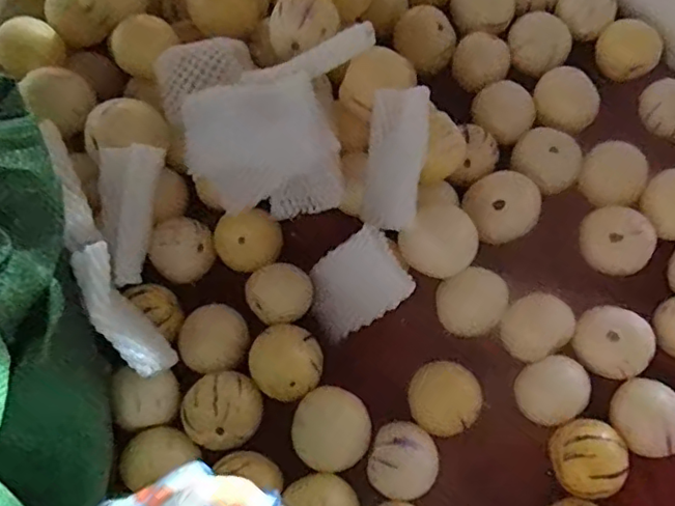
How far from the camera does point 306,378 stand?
0.461 m

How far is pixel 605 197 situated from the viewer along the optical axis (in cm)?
50.6

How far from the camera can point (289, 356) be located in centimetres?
45.7

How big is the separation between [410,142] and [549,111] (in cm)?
16.5

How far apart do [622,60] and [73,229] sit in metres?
0.485

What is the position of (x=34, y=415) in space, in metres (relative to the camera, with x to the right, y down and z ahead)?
(-0.202, 0.109, 0.423)

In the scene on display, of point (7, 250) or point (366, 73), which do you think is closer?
point (7, 250)

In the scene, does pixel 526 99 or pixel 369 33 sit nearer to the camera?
pixel 369 33

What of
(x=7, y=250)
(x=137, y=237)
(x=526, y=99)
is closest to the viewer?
(x=7, y=250)

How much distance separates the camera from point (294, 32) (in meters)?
0.498

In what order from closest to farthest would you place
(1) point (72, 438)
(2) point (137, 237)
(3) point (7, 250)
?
(3) point (7, 250) < (1) point (72, 438) < (2) point (137, 237)

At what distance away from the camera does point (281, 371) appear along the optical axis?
455 millimetres

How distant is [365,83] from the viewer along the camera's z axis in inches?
19.22

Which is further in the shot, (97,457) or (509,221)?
(509,221)

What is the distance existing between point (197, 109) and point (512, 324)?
0.288 m

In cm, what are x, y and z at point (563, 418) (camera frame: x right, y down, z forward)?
(16.9, 12.4, 45.0)

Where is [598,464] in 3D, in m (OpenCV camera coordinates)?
(0.182, 0.147, 0.416)

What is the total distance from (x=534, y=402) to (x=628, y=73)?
0.319m

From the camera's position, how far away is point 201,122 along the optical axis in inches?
18.01

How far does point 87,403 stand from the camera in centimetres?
44.3

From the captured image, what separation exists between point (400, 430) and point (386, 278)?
0.363 feet

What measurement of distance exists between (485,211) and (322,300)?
0.152 meters

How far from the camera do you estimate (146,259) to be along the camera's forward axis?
498 millimetres
